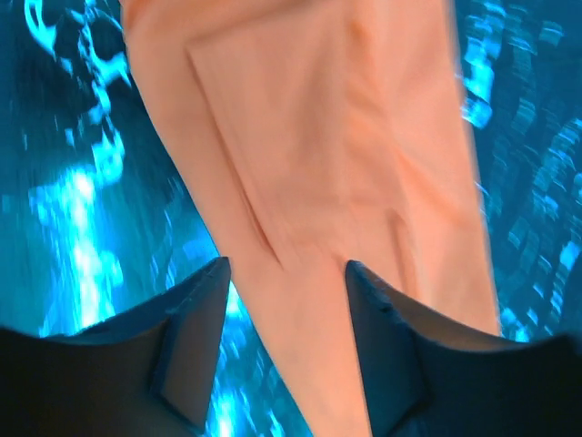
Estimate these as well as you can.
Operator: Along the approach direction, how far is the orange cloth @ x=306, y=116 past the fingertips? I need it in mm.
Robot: 136 mm.
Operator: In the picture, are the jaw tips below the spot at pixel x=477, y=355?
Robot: No.
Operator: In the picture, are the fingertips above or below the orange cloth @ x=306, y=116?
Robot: The fingertips appear below the orange cloth @ x=306, y=116 in the picture.
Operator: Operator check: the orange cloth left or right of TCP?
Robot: Right for the orange cloth.
